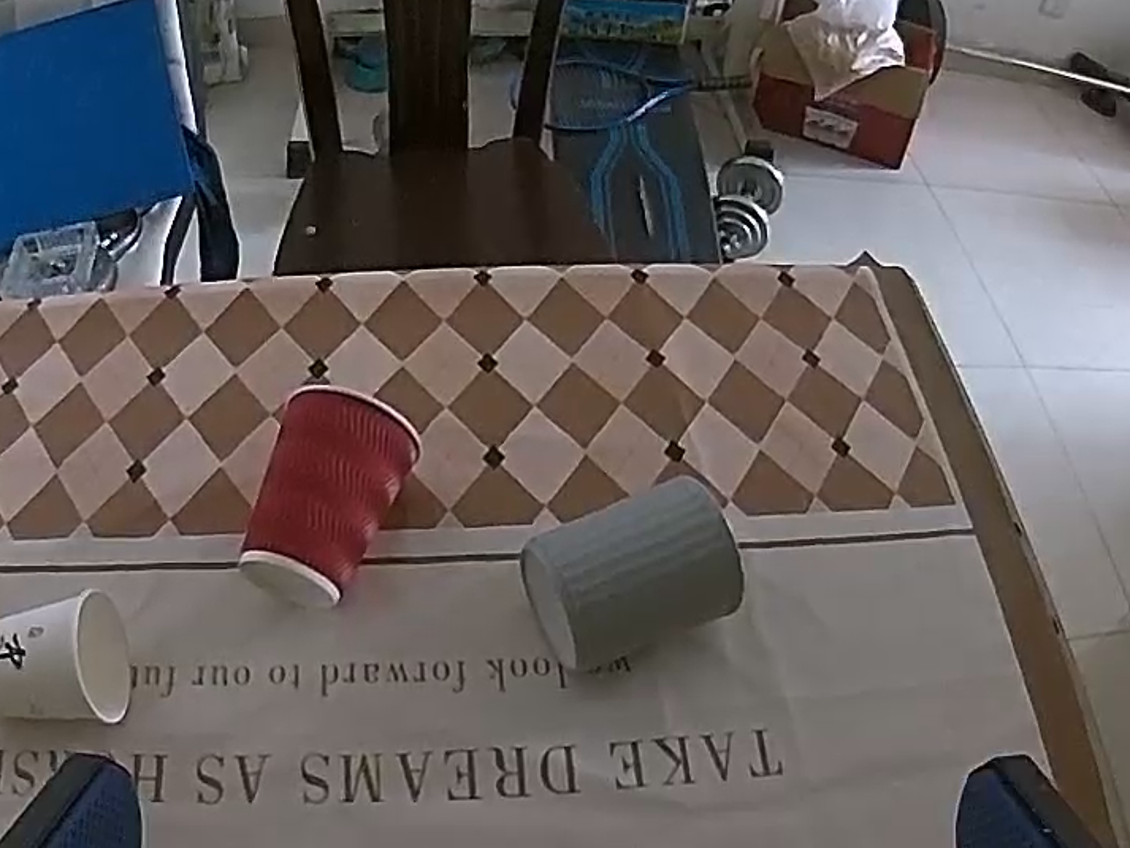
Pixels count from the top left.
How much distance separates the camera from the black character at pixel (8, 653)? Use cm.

~47.1 centimeters

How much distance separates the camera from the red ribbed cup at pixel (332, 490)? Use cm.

~54.7 centimeters

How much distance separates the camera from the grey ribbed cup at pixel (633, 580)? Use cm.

~51.0 centimeters

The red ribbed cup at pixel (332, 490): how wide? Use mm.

~75 millimeters

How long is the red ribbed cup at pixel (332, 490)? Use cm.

~12.5 centimeters

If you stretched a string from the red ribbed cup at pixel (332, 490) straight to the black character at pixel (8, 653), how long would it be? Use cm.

~20.8 centimeters

